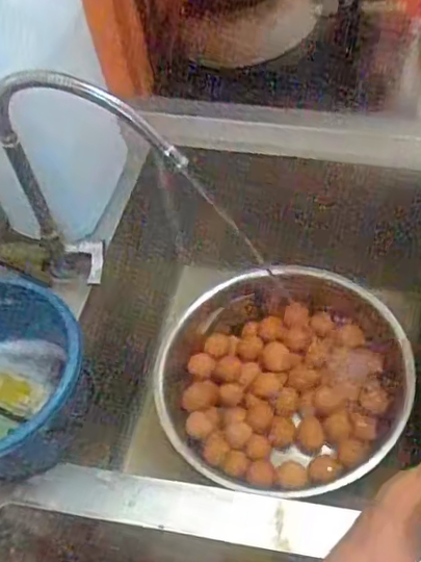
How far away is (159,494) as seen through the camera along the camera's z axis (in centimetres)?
60.6

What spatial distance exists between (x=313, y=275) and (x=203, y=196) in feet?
0.721

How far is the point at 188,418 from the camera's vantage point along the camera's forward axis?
90.4cm

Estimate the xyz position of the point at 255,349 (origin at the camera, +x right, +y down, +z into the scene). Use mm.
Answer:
(72, 110, 952)

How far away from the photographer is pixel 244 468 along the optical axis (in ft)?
2.836

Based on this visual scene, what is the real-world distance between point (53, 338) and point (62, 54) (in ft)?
0.995

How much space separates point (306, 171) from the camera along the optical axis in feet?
2.975

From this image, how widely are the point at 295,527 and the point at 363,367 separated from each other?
1.166 ft

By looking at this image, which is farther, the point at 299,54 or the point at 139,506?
the point at 299,54

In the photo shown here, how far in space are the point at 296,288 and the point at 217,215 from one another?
7.27 inches

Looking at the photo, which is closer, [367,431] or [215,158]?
[367,431]

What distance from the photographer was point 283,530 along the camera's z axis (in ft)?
1.872

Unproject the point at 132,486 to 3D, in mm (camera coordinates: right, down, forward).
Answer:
(-81, 213, 616)

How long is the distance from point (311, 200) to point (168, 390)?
14.56 inches

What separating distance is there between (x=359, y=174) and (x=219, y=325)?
1.021 feet

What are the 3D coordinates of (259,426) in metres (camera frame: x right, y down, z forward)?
(0.074, 0.222, 0.895)

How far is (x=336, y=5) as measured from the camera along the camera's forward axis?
4.441 feet

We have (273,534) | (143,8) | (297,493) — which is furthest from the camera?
(143,8)

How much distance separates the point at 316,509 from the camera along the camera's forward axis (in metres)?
0.574

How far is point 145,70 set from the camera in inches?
50.41

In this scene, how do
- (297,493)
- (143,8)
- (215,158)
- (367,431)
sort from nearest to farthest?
(297,493) → (367,431) → (215,158) → (143,8)

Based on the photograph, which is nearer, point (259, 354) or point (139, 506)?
point (139, 506)

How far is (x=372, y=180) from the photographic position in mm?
881
